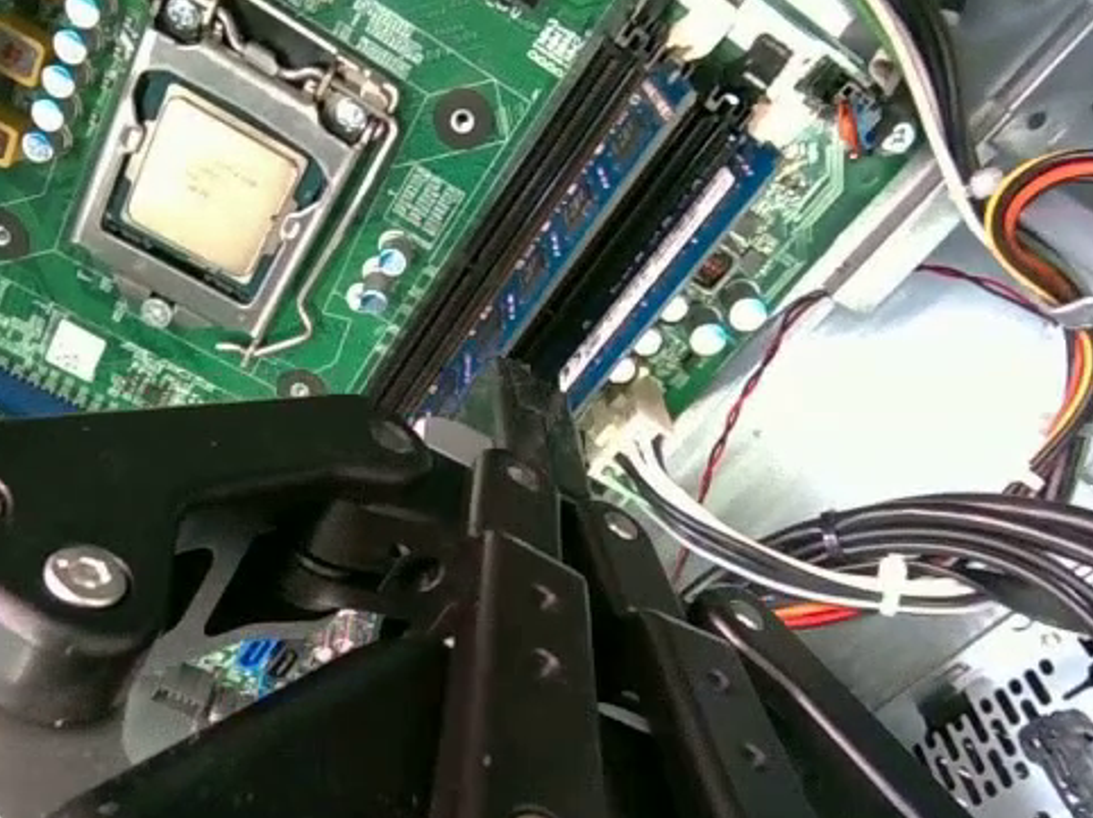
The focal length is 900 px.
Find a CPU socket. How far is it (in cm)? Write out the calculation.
Location: (250, 139)
Endpoints: (165, 299), (290, 17)
Apparent size = sqrt((290 - 165)^2 + (299 - 17)^2) = 308 px
Real size ≈ 6.5 cm
Distance from the camera = focal length * real size / apparent size = 900 * 6.5 / 308 = 19.0 cm
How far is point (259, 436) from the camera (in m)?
0.106
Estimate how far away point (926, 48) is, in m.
0.161
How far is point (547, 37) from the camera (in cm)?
16.9
